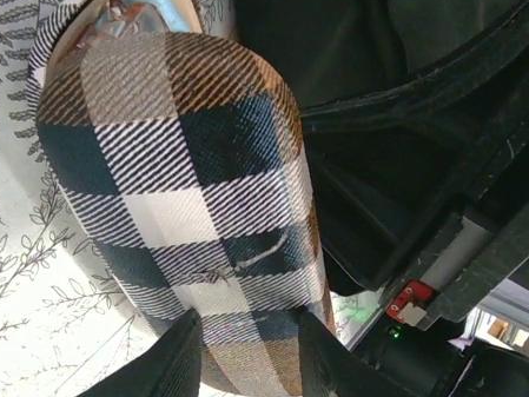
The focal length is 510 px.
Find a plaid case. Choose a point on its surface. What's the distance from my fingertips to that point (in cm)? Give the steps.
Where the fingertips would meet: at (250, 316), depth ≈ 14.9 cm
Plaid case: at (170, 120), depth ≈ 10.7 cm
Ahead = object depth - fingertip depth = 10.7 - 14.9 = -4.2 cm
Right of the fingertips ≈ -1.6 cm
Down from the fingertips ≈ -4.7 cm
Distance = √(ahead² + right² + down²) = √((-4.2)² + (-1.6)² + (-4.7)²) = 6.5 cm
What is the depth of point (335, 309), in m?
0.368
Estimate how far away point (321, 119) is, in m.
0.163
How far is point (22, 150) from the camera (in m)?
0.141
